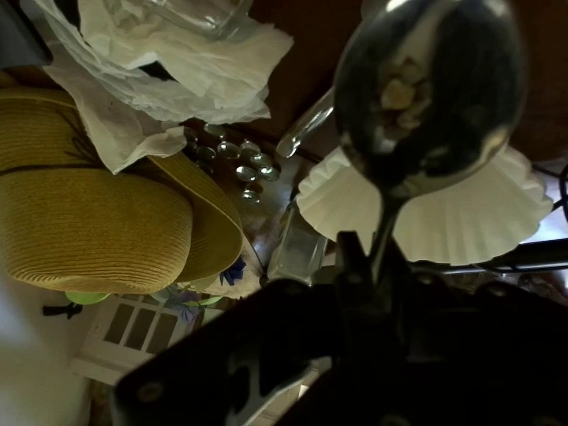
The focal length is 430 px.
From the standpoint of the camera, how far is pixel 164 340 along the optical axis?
1951 millimetres

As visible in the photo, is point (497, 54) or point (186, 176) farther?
point (186, 176)

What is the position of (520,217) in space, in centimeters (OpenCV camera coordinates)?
(14.8, 0.3, 27.2)

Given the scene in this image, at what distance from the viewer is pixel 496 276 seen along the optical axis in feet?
1.525

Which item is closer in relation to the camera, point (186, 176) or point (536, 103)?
point (536, 103)

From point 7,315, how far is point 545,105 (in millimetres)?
1912

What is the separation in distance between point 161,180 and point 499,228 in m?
0.303

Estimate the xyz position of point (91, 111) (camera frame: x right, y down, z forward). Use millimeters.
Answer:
(-144, -76, 324)

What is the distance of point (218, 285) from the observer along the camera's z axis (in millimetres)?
683

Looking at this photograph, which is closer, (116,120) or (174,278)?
(116,120)

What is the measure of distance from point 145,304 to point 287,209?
70.87 inches

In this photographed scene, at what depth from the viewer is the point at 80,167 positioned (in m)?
0.382

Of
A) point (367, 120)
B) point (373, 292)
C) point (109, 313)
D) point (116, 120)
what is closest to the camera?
point (373, 292)

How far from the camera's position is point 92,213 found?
0.376m

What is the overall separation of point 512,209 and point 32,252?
0.372 meters

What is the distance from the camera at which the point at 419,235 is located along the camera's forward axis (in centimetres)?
35.1

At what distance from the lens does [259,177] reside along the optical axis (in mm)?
425

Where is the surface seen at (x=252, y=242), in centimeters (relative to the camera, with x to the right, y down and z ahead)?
(-4.5, 4.3, 61.7)

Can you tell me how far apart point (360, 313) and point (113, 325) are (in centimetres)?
216.5

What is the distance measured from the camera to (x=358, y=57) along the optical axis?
0.137m

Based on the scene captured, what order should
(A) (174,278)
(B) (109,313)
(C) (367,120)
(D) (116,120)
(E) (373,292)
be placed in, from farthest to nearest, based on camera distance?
(B) (109,313) → (A) (174,278) → (D) (116,120) → (C) (367,120) → (E) (373,292)

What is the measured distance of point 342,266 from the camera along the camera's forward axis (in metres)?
0.146

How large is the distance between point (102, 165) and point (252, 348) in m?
0.337
